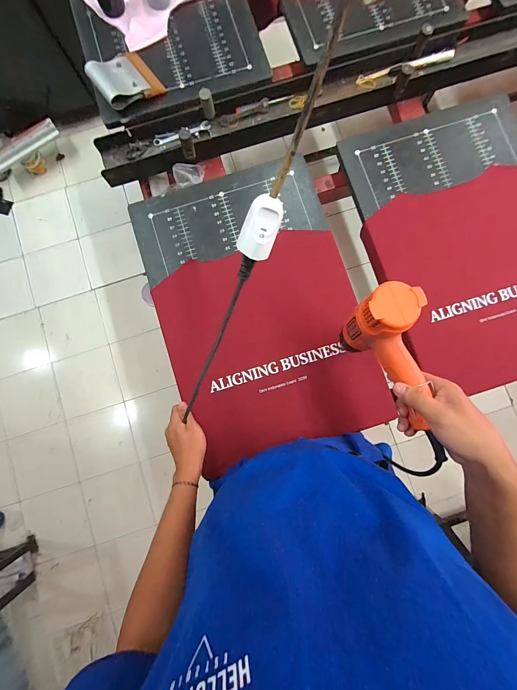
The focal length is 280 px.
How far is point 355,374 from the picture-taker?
560 mm

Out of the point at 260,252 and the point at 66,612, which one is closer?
the point at 260,252

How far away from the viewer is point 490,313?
574 millimetres

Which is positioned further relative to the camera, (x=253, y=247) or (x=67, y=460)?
(x=67, y=460)

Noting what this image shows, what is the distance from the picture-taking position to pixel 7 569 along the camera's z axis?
1.382m

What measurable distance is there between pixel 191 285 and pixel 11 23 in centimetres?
169.1

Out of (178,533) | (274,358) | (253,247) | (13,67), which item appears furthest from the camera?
(13,67)

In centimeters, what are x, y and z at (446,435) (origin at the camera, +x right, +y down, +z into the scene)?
(20.9, 10.1, 31.0)

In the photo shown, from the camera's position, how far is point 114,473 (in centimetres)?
148.2

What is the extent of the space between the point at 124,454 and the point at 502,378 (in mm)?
1614

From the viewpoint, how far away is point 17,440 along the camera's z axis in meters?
1.449

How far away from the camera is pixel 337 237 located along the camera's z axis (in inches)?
57.84

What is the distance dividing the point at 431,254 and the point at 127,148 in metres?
0.711

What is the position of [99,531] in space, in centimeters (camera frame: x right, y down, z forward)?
(-83.7, 98.2, 146.4)

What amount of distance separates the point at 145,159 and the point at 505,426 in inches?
76.87

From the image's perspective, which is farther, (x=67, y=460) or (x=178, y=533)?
(x=67, y=460)

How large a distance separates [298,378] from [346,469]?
22.4 centimetres

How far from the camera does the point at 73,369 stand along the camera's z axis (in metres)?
1.513

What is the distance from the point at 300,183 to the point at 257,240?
38.7 cm

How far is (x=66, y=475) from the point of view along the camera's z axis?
1.470m

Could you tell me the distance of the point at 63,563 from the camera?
1.454 meters

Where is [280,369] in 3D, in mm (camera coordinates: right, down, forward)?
(44, 49, 564)

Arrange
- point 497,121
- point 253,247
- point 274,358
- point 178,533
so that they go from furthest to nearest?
point 497,121 > point 274,358 > point 178,533 > point 253,247
